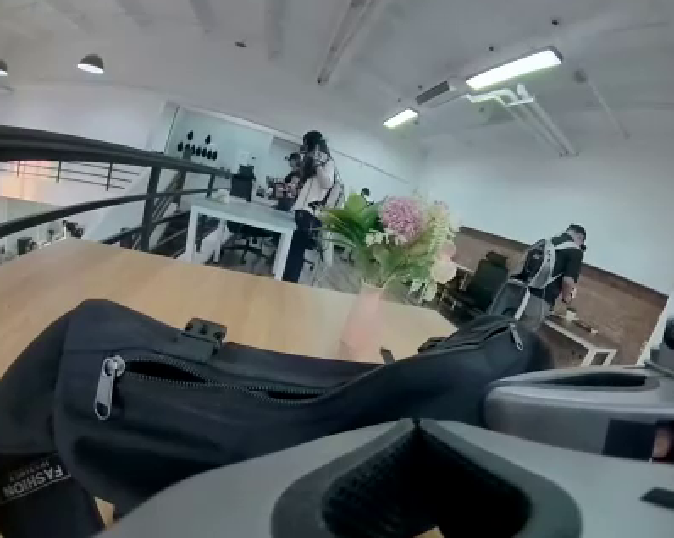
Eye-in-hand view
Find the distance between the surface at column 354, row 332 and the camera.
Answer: I'd say 18.7 in.
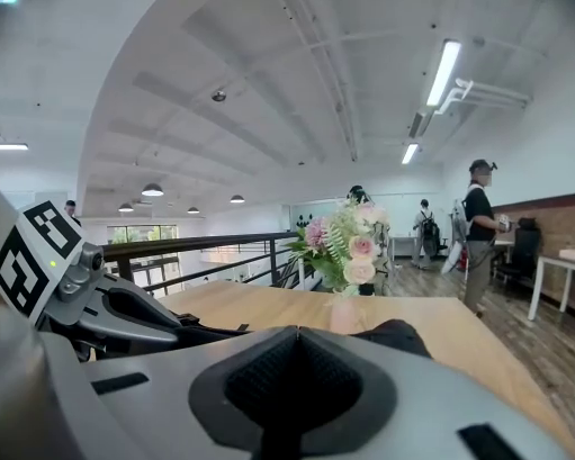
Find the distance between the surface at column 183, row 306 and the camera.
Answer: I'd say 22.3 in.
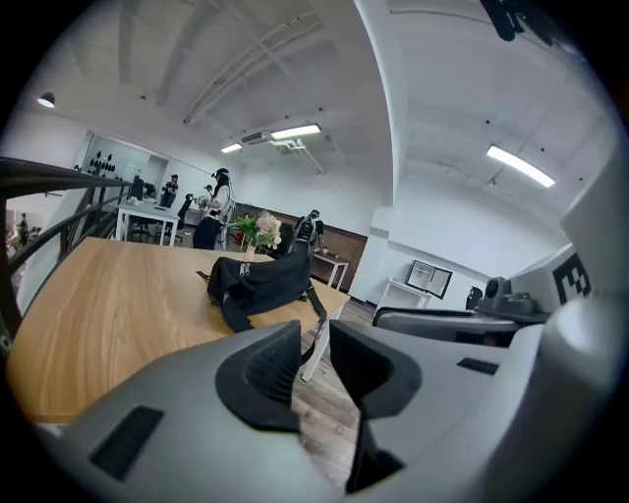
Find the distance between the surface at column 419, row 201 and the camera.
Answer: I'd say 99.2 in.
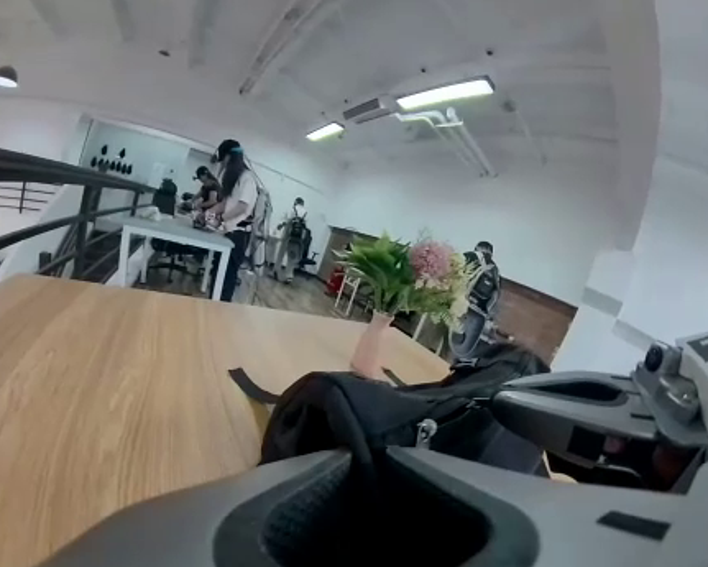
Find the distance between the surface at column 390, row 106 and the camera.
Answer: I'd say 109.5 in.
